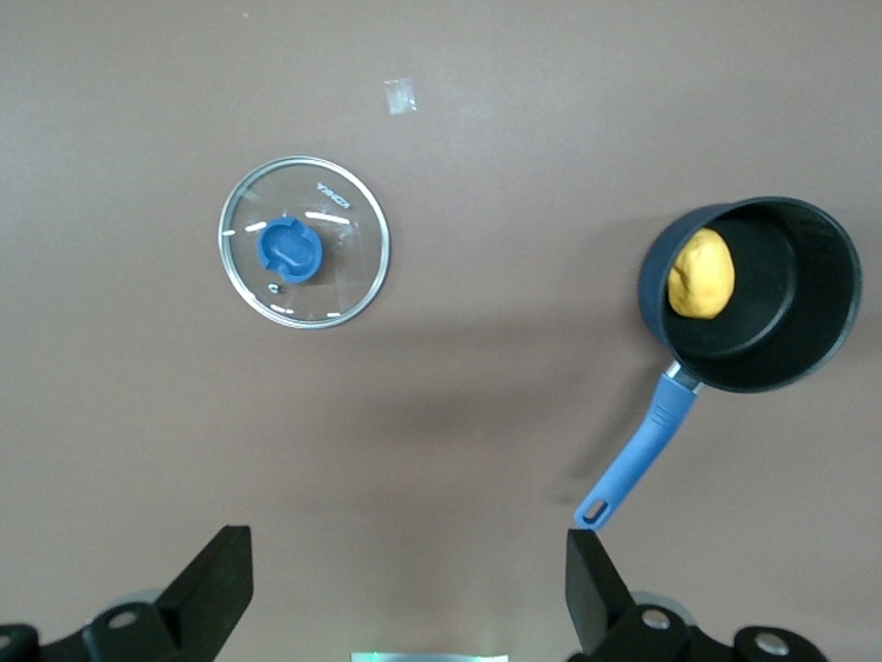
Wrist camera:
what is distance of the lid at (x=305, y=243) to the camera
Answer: About 0.491 meters.
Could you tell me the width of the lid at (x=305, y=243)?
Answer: About 0.172 meters.
